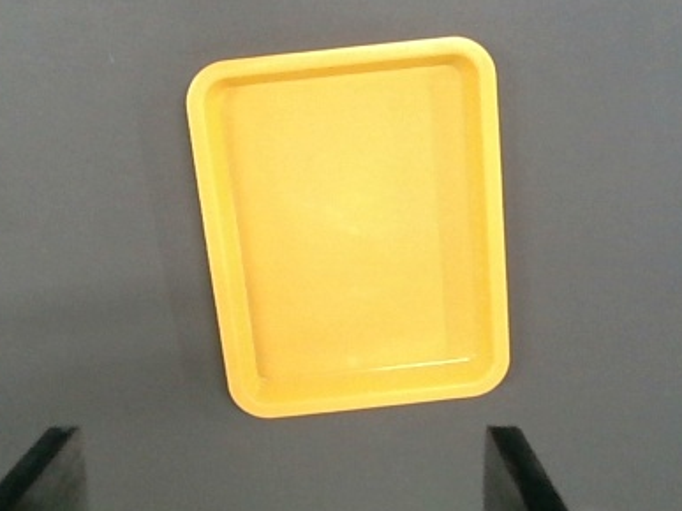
Q1. i need the depth for the point at (x=416, y=416)
A1. 69.9 cm.

Q2. What's the range from the camera to the yellow tray at (x=353, y=226)? Write 'None' for anything that's not in the picture.
A2. 63.8 cm.

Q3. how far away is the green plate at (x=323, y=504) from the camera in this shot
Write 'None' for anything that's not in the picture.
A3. None

Q4. please estimate depth for the point at (x=36, y=78)
A4. 58.8 cm.

